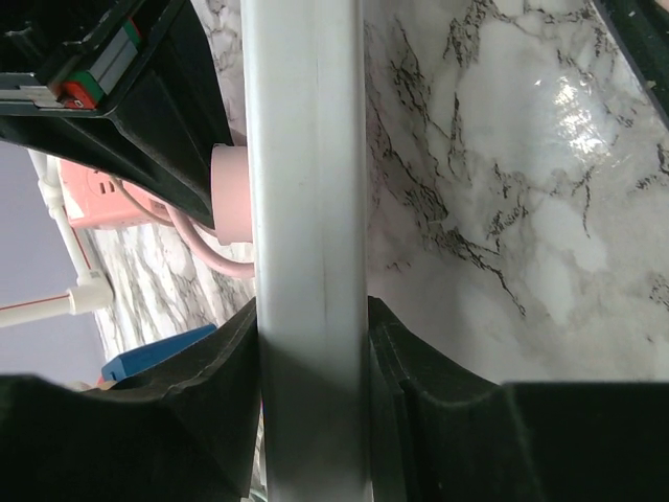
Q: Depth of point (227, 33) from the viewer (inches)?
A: 9.8 in.
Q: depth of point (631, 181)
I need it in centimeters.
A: 11.8 cm.
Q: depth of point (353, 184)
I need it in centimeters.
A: 10.0 cm.
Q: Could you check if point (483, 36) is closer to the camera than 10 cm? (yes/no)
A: No.
